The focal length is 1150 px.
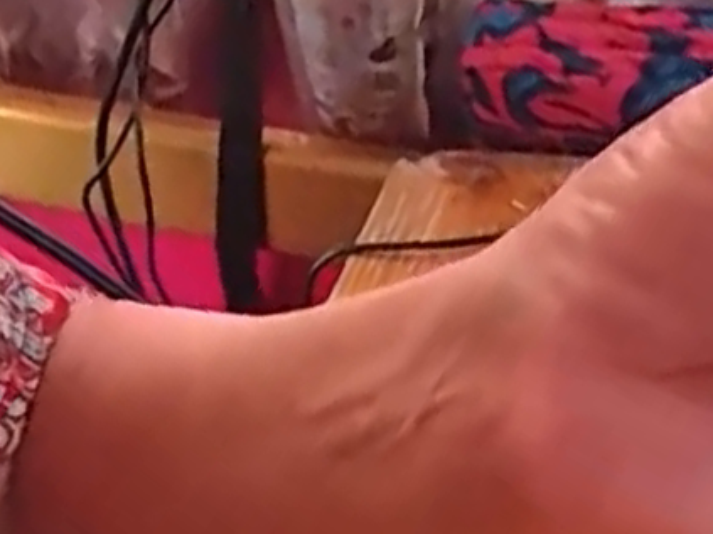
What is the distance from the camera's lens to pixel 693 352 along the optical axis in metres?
0.173

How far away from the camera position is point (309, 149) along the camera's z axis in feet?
2.034

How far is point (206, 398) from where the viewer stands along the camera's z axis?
276 millimetres

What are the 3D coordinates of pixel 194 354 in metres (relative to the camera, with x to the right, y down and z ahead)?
(-0.041, 0.022, 0.291)

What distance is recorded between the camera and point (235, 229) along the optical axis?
63.4 centimetres

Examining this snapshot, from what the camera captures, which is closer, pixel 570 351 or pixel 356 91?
pixel 570 351

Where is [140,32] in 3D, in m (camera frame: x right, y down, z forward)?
(-0.108, -0.117, 0.580)

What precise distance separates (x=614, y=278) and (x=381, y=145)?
46.8 centimetres

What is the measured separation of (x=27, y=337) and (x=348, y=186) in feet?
1.024

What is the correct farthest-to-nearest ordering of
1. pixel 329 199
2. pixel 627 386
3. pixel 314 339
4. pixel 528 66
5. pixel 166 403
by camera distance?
pixel 329 199 → pixel 528 66 → pixel 166 403 → pixel 314 339 → pixel 627 386

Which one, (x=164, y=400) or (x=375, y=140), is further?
(x=375, y=140)

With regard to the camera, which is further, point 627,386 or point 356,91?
point 356,91

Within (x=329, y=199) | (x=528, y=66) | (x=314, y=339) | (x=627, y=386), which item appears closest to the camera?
(x=627, y=386)

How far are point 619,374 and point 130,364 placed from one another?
0.542 feet

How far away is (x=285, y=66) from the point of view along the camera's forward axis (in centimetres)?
63.7

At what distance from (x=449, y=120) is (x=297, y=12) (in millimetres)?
98

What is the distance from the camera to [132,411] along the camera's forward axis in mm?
293

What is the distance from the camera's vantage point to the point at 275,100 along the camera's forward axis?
0.649m

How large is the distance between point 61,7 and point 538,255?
1.956 ft

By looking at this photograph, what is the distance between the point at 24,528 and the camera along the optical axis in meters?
0.318

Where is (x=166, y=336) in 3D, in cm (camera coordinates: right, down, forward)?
(-5.1, 1.8, 30.6)

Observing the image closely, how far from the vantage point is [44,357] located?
31.5 cm

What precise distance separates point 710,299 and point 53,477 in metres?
0.196
